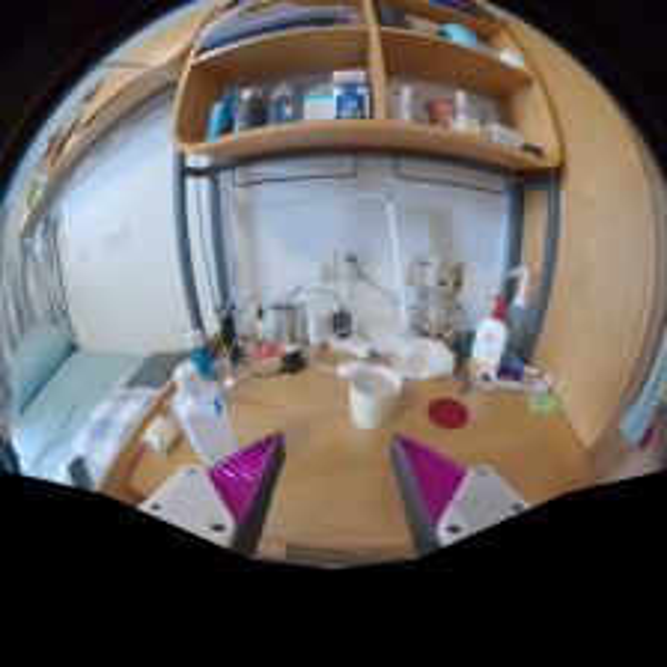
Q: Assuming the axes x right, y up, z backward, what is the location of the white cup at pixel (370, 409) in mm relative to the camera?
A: (57, -125, -405)
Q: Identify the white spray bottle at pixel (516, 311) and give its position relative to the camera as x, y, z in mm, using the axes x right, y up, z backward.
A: (443, 51, -521)
